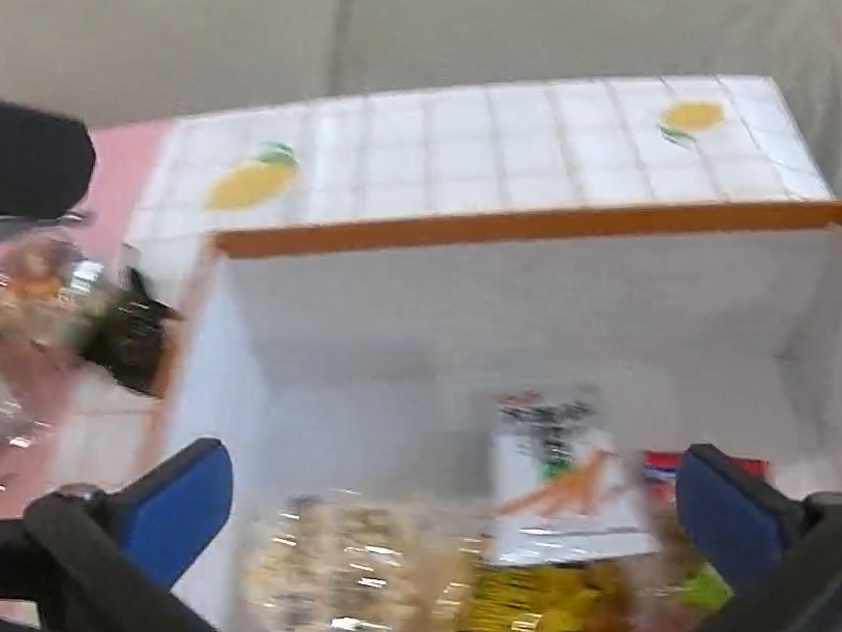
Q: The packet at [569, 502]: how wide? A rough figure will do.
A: approximately 2 inches
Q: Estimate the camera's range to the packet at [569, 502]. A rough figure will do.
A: approximately 12 inches
